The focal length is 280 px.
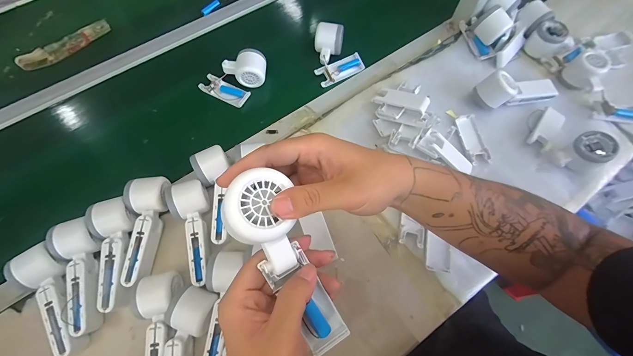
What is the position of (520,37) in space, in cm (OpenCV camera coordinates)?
(43.2, -29.7, 58.2)

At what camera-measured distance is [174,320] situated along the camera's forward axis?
1.252 ft

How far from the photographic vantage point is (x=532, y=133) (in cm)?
52.0

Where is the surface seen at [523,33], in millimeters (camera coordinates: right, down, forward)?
(441, -307, 585)

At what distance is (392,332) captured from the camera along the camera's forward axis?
0.416 m

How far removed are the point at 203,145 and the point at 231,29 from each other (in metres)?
0.357

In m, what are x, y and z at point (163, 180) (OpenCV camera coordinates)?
(-0.254, 0.003, 0.457)

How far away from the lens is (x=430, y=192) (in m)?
0.257

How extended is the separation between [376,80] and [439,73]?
0.134 m

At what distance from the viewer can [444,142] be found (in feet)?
1.570

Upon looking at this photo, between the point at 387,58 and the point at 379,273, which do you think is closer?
the point at 379,273

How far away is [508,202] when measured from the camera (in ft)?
0.903

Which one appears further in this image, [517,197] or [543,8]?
[543,8]

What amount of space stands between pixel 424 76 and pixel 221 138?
1.424 ft

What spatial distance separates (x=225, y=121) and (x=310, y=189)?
15.83 inches

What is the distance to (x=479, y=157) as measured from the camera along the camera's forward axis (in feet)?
1.671

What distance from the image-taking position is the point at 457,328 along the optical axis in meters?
0.440

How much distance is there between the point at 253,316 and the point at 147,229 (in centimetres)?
30.2

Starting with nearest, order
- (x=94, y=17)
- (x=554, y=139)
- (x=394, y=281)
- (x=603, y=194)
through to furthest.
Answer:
(x=394, y=281) → (x=554, y=139) → (x=603, y=194) → (x=94, y=17)

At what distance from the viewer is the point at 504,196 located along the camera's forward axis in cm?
27.5

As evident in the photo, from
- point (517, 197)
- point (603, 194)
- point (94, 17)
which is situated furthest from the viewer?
point (94, 17)

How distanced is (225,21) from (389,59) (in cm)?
41.5

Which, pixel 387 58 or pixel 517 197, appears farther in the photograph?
pixel 387 58
